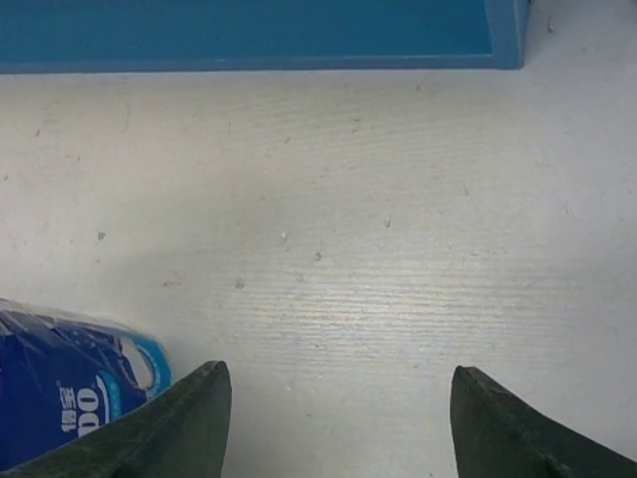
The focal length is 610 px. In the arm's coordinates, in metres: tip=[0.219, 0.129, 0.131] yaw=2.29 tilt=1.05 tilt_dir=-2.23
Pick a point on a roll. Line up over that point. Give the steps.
Roll: at (24, 374)
Where the gripper would land: (435, 381)
Offset right in the picture: about -0.132 m
Offset up in the picture: about 0.001 m
Picture right, in the arm's axes = (cos(yaw), sin(yaw)) = (cos(2.29), sin(2.29)) = (-0.659, 0.752)
Picture up, in the arm's axes = (-sin(yaw), cos(yaw)) = (-0.752, -0.659)
Move = offset right * picture right + offset up * picture up = -0.132 * (-0.659, 0.752) + 0.001 * (-0.752, -0.659) = (0.086, -0.100) m
Target = tip + move = (0.219, 0.129) + (0.086, -0.100) = (0.305, 0.029) m
Distance to move = sqrt(0.086^2 + (-0.100)^2) = 0.132 m
Lined up to begin with (within 0.02 m)? 0.132 >= 0.02, so no
